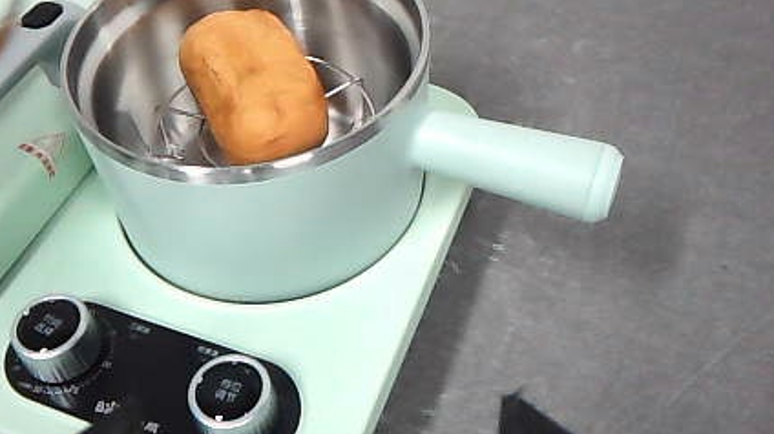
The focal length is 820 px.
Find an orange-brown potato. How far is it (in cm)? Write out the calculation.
Location: (252, 81)
Edge pixels: (202, 110), (306, 58)
Size in the image = √((306 - 202)² + (110 - 58)²) = 116 px
Real size ≈ 5.0 cm
Distance from the camera = focal length · real size / size in the image = 820 · 5.0 / 116 = 35.3 cm
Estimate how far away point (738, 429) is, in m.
0.369
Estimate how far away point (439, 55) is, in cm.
55.6
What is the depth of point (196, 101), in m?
0.402
